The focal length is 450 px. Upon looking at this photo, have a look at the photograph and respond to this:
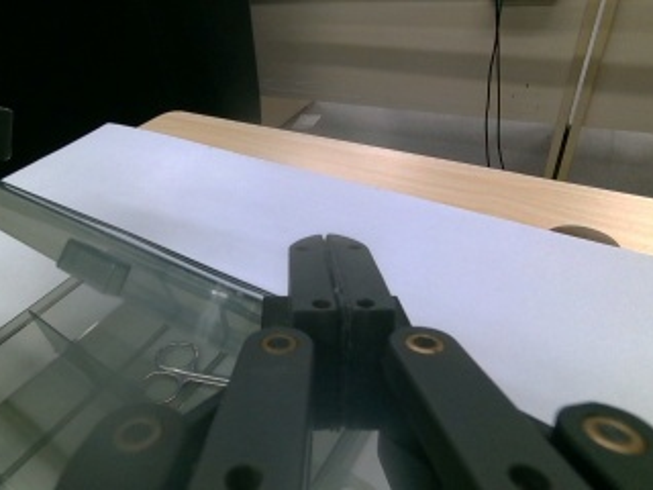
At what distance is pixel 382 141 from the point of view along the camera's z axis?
1.750 metres

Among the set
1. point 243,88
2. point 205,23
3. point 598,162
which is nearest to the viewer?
point 205,23

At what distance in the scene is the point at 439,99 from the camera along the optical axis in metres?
1.432

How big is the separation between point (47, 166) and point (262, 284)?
347 mm

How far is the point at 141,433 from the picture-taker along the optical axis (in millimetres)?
52

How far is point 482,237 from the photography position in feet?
1.048

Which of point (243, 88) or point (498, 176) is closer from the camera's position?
point (498, 176)

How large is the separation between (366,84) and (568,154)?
0.655 m

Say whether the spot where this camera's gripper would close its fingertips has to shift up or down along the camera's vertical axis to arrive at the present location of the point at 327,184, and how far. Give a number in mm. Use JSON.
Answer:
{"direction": "up", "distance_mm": 59}

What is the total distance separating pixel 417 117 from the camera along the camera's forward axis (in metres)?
1.644

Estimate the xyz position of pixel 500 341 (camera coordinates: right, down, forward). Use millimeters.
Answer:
(95, 53, 251)

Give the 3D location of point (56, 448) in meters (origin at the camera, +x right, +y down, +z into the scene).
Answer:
(-0.140, 0.105, 0.216)

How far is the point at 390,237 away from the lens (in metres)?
0.328

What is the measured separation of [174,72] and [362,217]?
0.869 metres

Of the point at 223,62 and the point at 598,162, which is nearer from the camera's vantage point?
the point at 223,62

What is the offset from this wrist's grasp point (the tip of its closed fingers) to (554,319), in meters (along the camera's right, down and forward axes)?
(0.128, 0.035, 0.148)

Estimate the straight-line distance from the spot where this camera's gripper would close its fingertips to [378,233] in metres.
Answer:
0.223

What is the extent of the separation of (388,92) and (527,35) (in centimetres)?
42.5

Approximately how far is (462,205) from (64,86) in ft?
2.595

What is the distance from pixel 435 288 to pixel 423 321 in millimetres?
29

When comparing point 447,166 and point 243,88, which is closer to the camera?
point 447,166

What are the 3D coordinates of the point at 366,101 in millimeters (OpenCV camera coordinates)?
(133, -494, 1540)

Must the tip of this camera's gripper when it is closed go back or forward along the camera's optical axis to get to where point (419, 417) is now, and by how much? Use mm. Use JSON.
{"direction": "back", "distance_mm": 52}

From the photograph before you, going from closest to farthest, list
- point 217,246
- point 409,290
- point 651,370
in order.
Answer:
point 651,370, point 409,290, point 217,246

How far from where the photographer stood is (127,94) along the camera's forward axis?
931 millimetres

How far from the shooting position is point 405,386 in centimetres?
6.5

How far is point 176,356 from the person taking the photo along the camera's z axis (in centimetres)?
25.8
